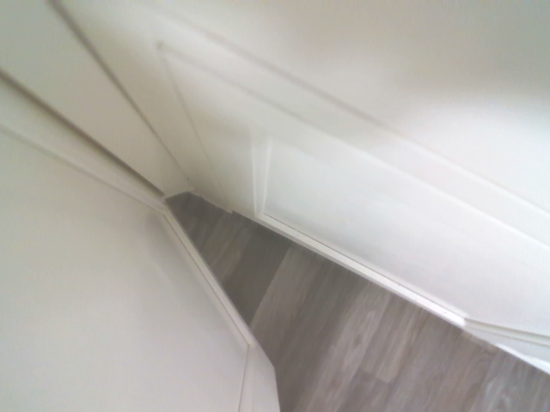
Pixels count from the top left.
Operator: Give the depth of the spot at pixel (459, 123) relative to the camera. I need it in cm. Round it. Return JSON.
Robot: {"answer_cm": 18}
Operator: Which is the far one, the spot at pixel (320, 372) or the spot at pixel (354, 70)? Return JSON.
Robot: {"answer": "spot at pixel (320, 372)"}
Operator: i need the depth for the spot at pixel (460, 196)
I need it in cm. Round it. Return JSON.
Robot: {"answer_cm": 25}
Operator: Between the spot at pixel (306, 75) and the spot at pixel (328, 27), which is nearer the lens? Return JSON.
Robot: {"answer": "spot at pixel (328, 27)"}
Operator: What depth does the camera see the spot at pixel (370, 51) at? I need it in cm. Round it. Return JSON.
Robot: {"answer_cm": 17}
